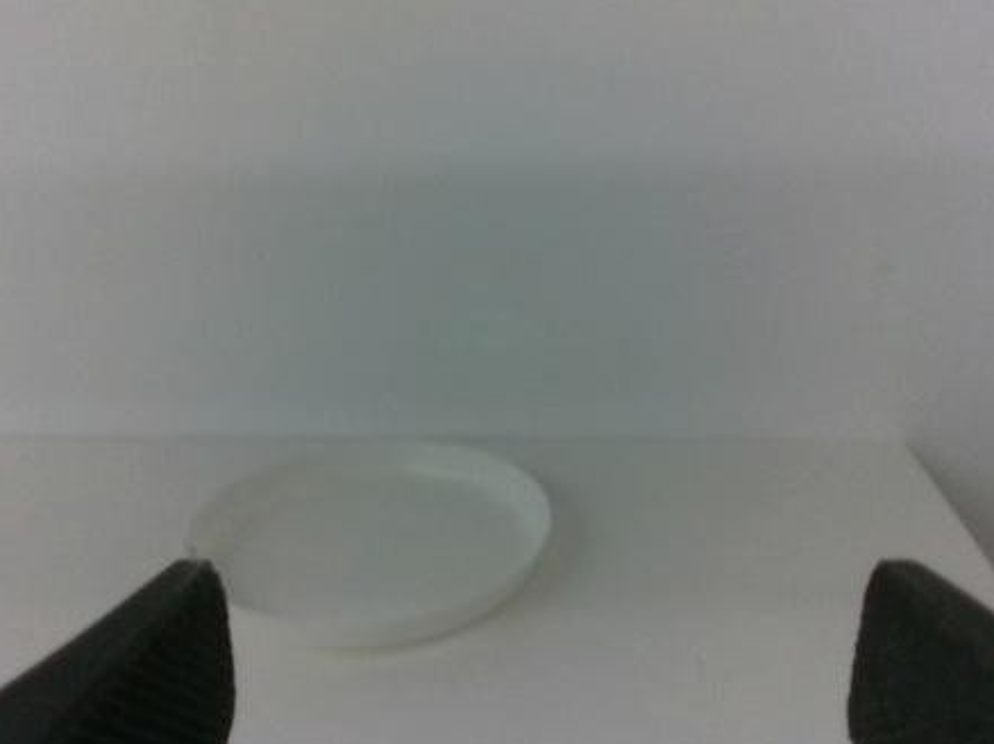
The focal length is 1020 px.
Question: Still short of the white bowl at (375, 534) after the jaws advance 640 millimeters straight ahead?
Options: Yes | No
Answer: No

Question: I'm aiming for the white bowl at (375, 534): left or right from here?
Options: right | left
Answer: left

